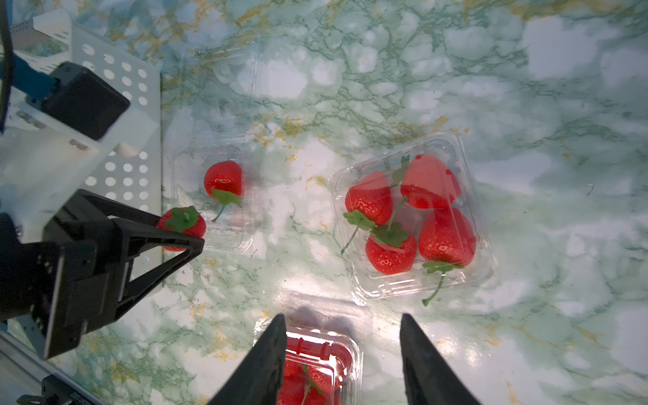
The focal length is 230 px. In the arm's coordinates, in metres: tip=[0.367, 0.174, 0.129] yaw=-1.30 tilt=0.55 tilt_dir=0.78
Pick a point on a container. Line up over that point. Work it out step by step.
Container: pixel (374, 284)
Spot straight below the gripper: (368, 268)
Offset right in the picture ≈ 0.000 m
Offset up in the picture ≈ -0.022 m
Picture right, in the arm's axes = (cos(yaw), sin(yaw)) = (cos(-1.30), sin(-1.30)) = (0.267, -0.964)
Picture up, in the arm's axes = (-sin(yaw), cos(yaw)) = (0.964, 0.267)
Move = offset right × picture right + offset up × picture up = 0.000 × (0.267, -0.964) + (-0.022) × (0.964, 0.267) = (-0.021, -0.006) m
Target = tip + move = (0.367, 0.174) + (-0.021, -0.006) = (0.346, 0.168) m
Distance to move = √((-0.021)² + (-0.006)²) = 0.022 m
Lined up before the move (within 0.02 m)? 0.022 ≥ 0.02, so no
